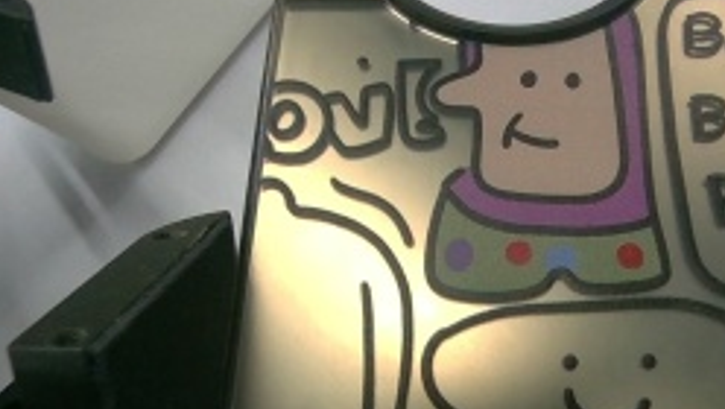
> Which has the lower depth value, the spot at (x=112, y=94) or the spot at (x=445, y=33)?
The spot at (x=445, y=33), it seems.
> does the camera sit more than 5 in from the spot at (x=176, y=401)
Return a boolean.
False
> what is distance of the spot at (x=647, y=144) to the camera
The camera is 3.2 in from the spot at (x=647, y=144).
